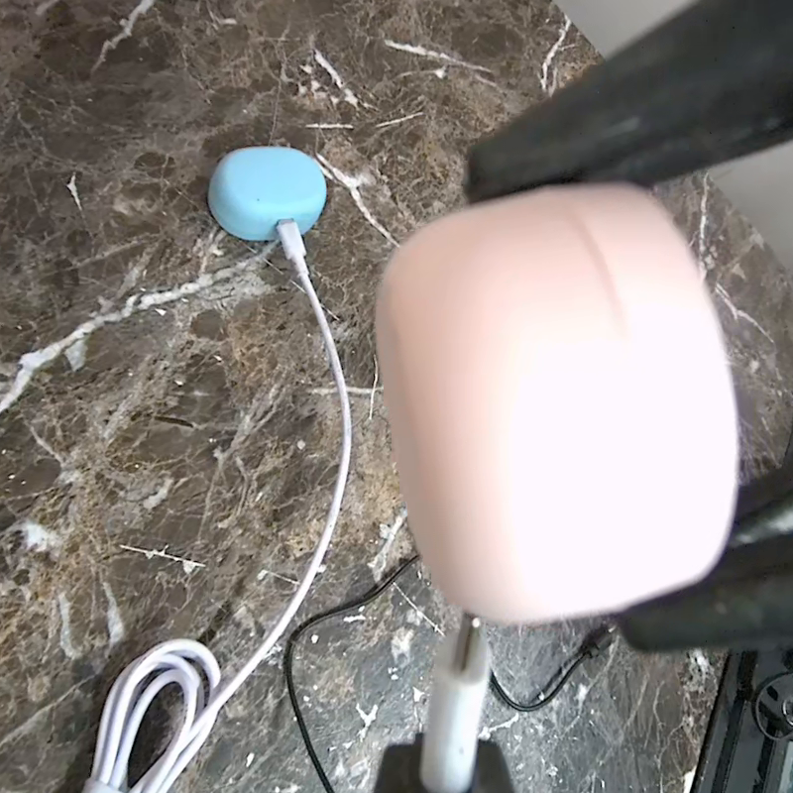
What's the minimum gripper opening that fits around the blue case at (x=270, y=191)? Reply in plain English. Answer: Close to 5.9 centimetres.
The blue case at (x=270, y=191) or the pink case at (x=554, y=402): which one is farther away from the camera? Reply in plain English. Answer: It's the blue case.
